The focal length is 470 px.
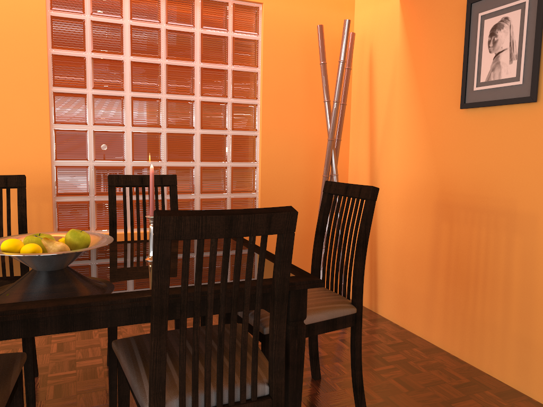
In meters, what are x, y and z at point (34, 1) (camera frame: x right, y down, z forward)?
(-1.09, -0.93, 2.16)

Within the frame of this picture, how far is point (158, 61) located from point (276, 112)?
0.70 m

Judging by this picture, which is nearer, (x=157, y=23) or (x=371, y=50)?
(x=157, y=23)

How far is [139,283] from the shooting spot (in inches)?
46.1

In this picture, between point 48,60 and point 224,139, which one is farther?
point 224,139

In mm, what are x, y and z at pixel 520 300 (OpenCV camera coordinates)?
(960, 375, 1813)

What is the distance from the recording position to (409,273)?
2.41 m

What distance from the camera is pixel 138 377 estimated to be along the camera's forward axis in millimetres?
1043

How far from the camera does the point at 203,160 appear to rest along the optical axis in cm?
257

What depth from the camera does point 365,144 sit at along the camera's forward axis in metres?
2.74

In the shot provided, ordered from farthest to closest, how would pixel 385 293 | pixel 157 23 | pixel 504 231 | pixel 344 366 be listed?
pixel 385 293
pixel 157 23
pixel 344 366
pixel 504 231

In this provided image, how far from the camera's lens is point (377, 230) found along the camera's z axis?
2.66m

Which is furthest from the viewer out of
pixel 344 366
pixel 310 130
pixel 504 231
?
pixel 310 130

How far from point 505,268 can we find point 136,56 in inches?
77.2

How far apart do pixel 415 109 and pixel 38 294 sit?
1901 millimetres

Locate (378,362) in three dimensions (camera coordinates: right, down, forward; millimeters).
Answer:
(466, 696, 2053)

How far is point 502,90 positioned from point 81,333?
7.17 ft

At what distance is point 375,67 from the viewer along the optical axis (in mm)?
2631

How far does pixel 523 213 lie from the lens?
1.79 meters

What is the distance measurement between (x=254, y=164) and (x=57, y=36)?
118 centimetres

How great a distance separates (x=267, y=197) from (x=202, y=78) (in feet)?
2.47

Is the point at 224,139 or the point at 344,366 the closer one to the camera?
the point at 344,366

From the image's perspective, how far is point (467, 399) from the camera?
1758mm
